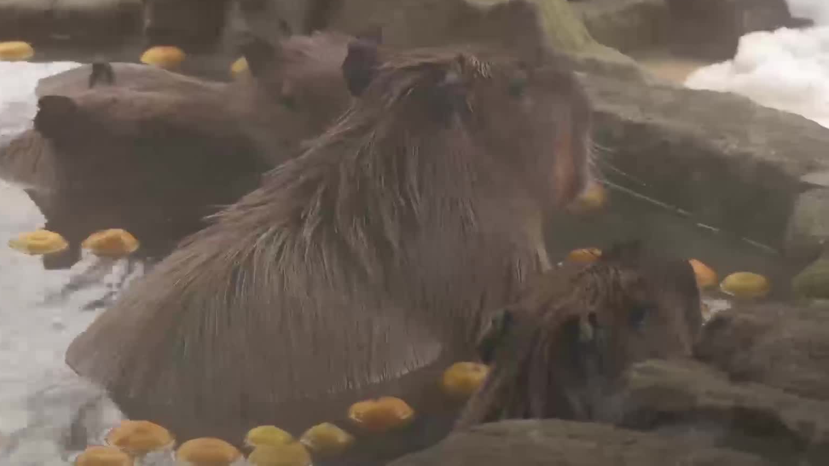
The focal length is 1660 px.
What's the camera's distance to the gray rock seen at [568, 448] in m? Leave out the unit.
1.92
